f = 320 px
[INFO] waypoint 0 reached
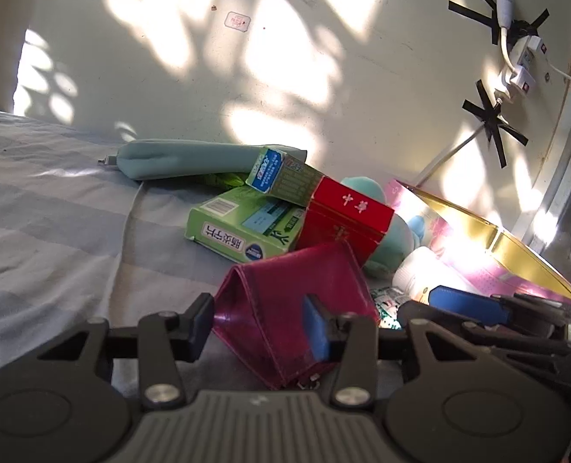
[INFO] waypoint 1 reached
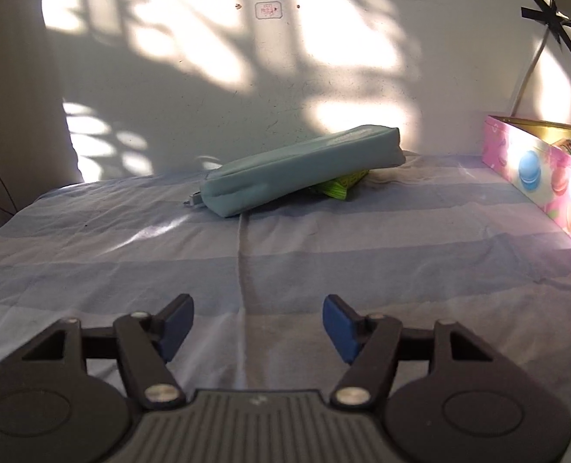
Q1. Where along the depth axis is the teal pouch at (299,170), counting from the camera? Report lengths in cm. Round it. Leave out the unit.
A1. 29

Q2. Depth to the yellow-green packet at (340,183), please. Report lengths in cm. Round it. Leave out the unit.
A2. 31

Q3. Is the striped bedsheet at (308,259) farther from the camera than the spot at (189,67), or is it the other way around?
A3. spot at (189,67)

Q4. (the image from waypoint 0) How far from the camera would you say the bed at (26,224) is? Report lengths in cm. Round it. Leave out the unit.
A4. 18

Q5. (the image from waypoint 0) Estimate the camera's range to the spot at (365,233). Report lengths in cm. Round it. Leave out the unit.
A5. 21

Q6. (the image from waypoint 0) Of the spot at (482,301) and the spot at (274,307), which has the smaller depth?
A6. spot at (274,307)

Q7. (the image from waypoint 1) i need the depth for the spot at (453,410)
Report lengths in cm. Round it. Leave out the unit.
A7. 5

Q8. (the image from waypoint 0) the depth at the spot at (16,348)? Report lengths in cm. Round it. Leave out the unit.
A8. 10

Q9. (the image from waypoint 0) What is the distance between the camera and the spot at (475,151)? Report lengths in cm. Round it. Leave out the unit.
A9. 55

